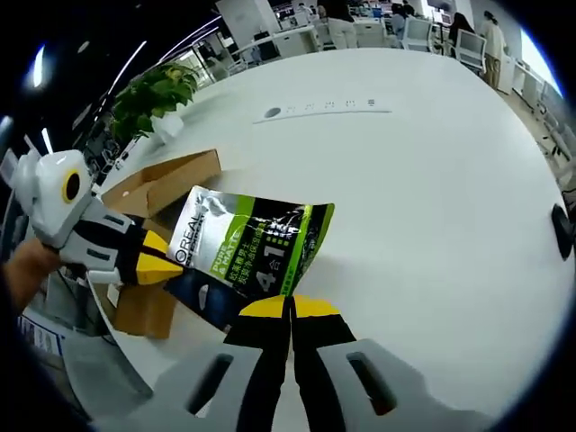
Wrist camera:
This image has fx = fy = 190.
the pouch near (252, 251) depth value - 14.7 cm
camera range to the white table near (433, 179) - 18.5 cm
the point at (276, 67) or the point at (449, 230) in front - The point at (449, 230)
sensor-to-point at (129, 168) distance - 67.6 cm
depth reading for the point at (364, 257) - 17.4 cm
